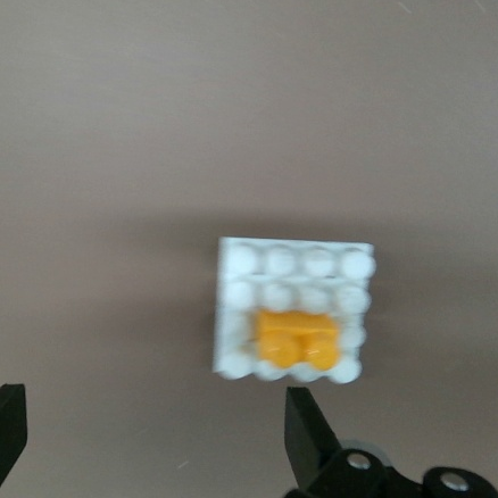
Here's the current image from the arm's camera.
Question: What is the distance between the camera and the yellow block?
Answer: 34.3 cm.

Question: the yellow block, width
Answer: 4.3 cm.

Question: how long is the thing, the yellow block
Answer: 6.2 cm.

